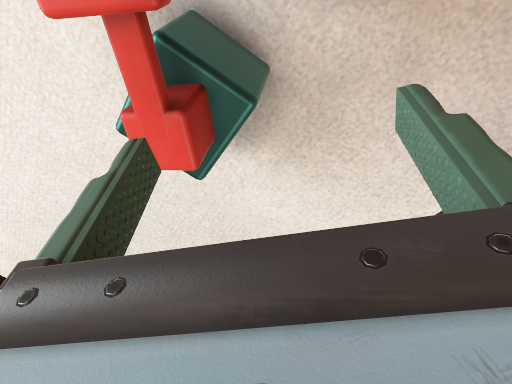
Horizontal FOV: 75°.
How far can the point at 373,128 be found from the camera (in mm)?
293

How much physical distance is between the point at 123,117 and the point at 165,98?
2.9 centimetres

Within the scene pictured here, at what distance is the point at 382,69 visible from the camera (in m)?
0.261

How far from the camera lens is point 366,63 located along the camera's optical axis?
0.854 feet

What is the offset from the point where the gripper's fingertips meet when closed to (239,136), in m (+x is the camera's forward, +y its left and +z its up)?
(0.171, 0.021, 0.027)

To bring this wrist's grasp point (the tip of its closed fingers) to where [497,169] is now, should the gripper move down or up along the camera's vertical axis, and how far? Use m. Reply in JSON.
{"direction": "down", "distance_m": 0.021}

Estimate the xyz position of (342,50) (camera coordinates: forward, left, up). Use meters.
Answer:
(0.258, -0.067, 0.109)

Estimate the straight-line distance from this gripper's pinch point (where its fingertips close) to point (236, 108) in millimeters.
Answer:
84

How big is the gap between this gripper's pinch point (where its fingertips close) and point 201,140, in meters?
0.076

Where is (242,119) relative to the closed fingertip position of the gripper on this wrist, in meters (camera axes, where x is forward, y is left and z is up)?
(0.081, 0.014, 0.024)

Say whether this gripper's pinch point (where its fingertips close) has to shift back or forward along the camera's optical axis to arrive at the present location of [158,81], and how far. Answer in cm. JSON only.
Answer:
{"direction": "forward", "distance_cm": 3.0}

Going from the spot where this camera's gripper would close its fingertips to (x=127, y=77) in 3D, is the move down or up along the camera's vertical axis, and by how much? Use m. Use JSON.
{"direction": "up", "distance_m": 0.035}

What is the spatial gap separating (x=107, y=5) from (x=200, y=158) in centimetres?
9.6

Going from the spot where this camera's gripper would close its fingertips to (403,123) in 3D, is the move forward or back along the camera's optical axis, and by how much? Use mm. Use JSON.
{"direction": "back", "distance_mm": 20}

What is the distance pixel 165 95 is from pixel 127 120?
0.093ft

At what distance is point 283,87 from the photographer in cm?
28.4

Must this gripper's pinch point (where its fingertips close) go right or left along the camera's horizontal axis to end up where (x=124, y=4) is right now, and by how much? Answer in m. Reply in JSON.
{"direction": "left", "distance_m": 0.061}

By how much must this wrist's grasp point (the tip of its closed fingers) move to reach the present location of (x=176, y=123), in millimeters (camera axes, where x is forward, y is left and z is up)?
(41, 51, 13)

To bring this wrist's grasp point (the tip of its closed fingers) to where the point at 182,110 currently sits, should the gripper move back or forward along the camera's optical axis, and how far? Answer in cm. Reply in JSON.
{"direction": "forward", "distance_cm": 3.9}

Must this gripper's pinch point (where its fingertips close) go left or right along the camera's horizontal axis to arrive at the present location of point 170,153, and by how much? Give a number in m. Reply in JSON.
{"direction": "left", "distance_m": 0.058}
